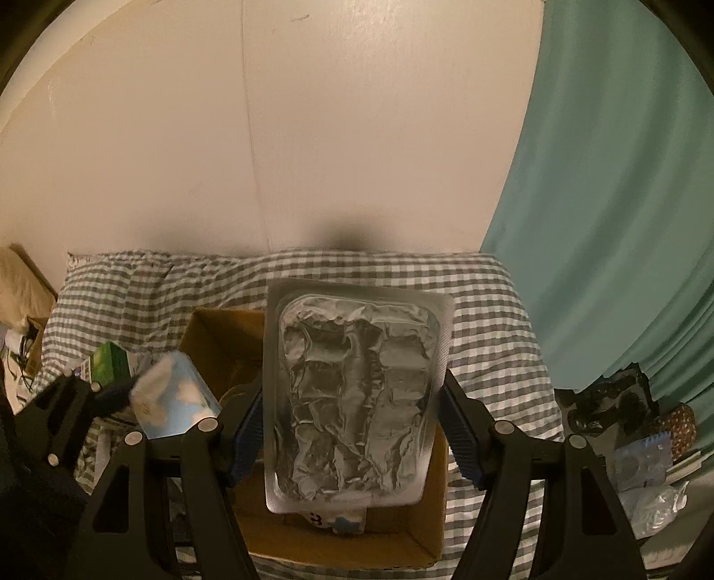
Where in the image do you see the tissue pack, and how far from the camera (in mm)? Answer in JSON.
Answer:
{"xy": [172, 397], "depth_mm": 118}

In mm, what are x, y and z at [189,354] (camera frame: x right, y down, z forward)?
(-148, 50, 209)

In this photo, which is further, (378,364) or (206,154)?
(206,154)

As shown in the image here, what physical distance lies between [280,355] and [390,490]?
0.239ft

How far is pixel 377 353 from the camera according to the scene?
0.094 meters

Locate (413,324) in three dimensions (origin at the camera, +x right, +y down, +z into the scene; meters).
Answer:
(0.020, 0.009, 0.096)

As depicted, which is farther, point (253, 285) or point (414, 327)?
point (253, 285)

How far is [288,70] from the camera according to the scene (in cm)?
20.9

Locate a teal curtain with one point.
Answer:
[625,201]

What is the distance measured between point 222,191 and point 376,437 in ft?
1.166

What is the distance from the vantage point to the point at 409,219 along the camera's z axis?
1.183 ft

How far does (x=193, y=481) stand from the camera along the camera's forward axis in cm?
4.8

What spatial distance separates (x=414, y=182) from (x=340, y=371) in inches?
11.51

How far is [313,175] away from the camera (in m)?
0.312

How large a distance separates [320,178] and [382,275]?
0.473 feet

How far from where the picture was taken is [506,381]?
0.270 meters

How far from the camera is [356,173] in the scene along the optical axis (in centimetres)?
31.1

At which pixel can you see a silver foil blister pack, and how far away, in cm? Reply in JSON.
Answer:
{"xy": [353, 393], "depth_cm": 9.2}

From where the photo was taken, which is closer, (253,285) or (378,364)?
(378,364)

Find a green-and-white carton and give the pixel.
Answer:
(112, 359)

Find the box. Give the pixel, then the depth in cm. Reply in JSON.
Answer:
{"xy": [344, 520], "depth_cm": 16.3}

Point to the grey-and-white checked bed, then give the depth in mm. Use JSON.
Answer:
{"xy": [134, 290], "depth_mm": 339}

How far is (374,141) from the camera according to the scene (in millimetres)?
278
